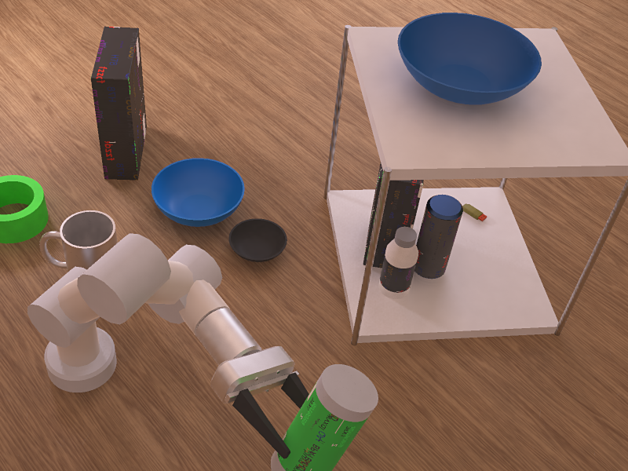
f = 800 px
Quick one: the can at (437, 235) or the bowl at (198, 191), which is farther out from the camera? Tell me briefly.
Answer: The bowl is further.
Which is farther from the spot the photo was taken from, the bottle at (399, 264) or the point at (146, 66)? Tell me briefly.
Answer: I think the point at (146, 66).
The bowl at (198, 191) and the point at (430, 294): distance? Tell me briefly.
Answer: Looks like 0.43m.
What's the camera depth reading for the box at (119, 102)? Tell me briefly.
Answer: 1.24m, roughly.
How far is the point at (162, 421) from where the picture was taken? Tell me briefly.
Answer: Somewhere near 1.04m.
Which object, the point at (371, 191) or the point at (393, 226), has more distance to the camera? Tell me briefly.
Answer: That's the point at (371, 191).
